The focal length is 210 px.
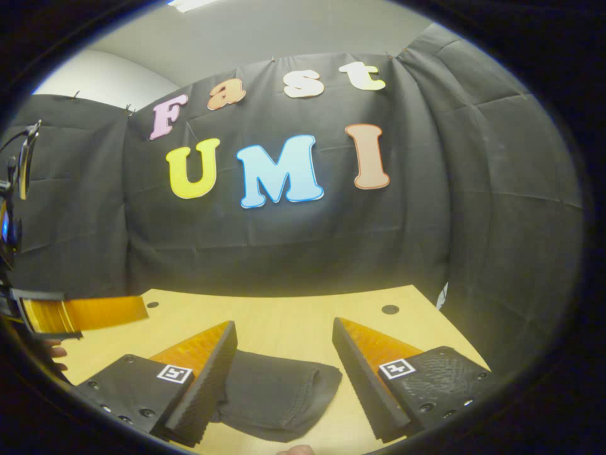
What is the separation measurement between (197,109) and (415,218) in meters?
1.303

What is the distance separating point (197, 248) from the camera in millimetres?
911

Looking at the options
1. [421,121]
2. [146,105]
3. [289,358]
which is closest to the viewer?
[289,358]

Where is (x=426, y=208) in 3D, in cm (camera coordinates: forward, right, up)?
(74.6, 53.4, 9.7)

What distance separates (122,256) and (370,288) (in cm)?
159.8

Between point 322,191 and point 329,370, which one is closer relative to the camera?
point 329,370

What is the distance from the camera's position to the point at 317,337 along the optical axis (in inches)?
17.52

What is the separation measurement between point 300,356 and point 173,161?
115.8cm

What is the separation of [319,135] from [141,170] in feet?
3.625

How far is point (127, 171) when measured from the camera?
3.102ft

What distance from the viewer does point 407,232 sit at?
2.597 feet

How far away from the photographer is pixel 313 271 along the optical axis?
2.751 feet

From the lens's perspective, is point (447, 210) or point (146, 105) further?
point (146, 105)

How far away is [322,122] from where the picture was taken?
2.530 feet

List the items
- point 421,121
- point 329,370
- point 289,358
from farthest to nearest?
point 421,121 > point 289,358 > point 329,370

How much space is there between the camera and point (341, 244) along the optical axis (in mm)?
821

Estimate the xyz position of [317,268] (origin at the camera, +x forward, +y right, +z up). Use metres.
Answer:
(0.836, 0.065, -0.195)

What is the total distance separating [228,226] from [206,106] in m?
0.806

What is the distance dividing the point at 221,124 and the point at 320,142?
1.726 ft

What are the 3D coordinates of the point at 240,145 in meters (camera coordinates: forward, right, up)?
(0.837, -0.281, 0.437)

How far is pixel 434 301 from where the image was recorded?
30.33 inches

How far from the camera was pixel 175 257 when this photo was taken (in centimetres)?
94.2
